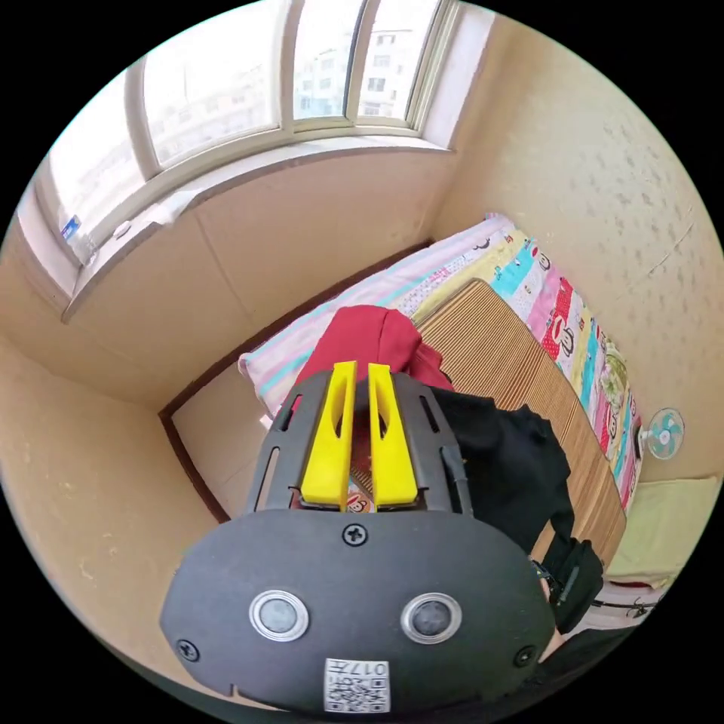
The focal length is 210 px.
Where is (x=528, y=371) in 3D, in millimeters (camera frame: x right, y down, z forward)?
(540, 6, 588)

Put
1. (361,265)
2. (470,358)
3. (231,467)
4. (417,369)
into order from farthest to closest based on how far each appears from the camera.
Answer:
(361,265)
(231,467)
(470,358)
(417,369)

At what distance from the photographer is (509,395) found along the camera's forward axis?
1.791 ft

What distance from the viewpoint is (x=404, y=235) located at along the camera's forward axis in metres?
1.27

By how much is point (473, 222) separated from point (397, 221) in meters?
0.57

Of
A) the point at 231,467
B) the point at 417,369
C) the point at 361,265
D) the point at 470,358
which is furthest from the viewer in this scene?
the point at 361,265

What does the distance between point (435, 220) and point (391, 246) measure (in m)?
0.46

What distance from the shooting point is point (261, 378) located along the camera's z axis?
1.495 ft

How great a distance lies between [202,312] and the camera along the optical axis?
713 mm

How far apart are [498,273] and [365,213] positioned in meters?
0.68

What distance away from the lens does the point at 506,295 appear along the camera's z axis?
0.69 metres

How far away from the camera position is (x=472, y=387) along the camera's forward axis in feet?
1.76

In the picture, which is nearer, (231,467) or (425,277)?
(425,277)

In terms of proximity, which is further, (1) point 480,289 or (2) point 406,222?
(2) point 406,222

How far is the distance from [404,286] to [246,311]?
0.76 metres

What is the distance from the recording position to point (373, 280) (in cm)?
59.5

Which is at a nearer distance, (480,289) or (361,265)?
(480,289)

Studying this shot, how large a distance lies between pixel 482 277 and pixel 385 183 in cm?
63.9

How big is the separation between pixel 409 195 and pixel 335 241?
513 millimetres

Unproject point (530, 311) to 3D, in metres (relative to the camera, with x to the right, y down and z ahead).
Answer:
(0.669, -0.237, 0.693)

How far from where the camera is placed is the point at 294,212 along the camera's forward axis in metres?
0.65

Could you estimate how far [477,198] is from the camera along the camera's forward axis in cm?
100.4

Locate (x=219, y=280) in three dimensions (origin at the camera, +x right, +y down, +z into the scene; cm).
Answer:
(-56.8, -34.3, 66.8)
